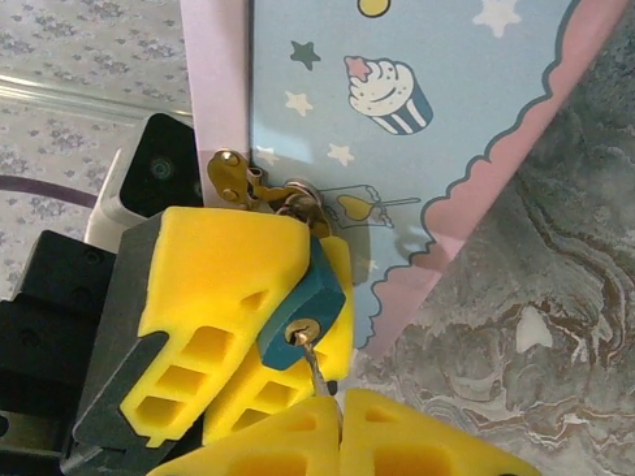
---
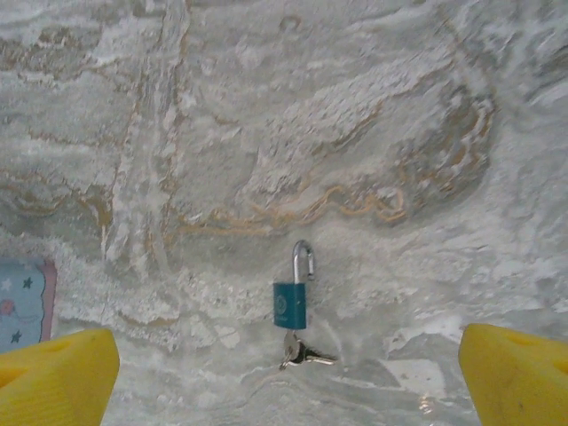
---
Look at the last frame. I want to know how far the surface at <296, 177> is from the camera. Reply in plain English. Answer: The distance from the camera to the surface at <296, 177> is 216 mm.
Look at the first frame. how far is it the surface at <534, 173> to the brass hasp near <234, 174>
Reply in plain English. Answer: A straight line from the surface at <534, 173> to the brass hasp near <234, 174> would be 146 mm long.
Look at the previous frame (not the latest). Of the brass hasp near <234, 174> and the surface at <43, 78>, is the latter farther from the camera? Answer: yes
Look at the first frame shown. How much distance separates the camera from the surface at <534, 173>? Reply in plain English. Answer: The surface at <534, 173> is at a depth of 207 mm.
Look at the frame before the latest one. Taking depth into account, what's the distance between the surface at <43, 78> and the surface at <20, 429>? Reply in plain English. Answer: The segment joining the surface at <43, 78> and the surface at <20, 429> has a length of 774 mm.
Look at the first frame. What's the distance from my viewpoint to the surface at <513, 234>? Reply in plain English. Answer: The estimated depth of the surface at <513, 234> from the camera is 216 mm.
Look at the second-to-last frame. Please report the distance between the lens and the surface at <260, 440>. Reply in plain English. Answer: Relative to the camera, the surface at <260, 440> sits at a depth of 75 mm.
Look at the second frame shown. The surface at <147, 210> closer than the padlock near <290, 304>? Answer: no
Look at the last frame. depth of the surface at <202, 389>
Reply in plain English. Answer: Relative to the camera, the surface at <202, 389> sits at a depth of 203 mm.
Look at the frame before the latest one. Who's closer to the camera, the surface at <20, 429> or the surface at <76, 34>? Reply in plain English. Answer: Of the two, the surface at <20, 429> and the surface at <76, 34>, the one nearest the camera is the surface at <20, 429>.
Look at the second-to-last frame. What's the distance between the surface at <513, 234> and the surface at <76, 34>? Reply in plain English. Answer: The direct distance between the surface at <513, 234> and the surface at <76, 34> works out to 670 mm.
